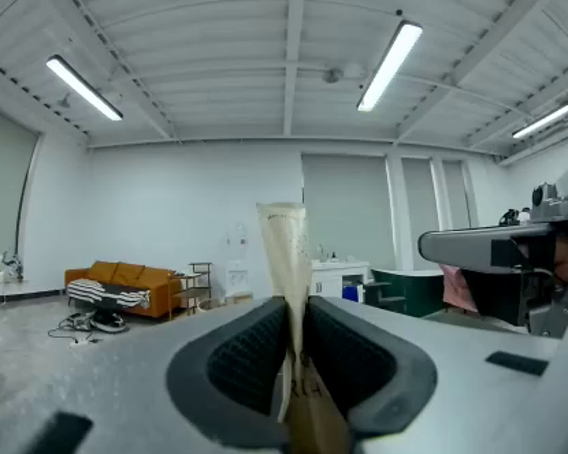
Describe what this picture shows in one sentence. A gripper with black fingers pinches a tan, paper-like item above a grey surface, in a white-walled room with an orange sofa, a dark green bathtub-like object and strip lights on a ribbed ceiling.
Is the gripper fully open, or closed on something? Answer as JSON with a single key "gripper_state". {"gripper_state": "closed on something"}
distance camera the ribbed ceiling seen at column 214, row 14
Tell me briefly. Roughly 3.8 feet.
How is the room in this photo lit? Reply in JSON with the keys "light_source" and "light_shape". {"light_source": "ceiling lights", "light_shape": "long tubes or strips"}
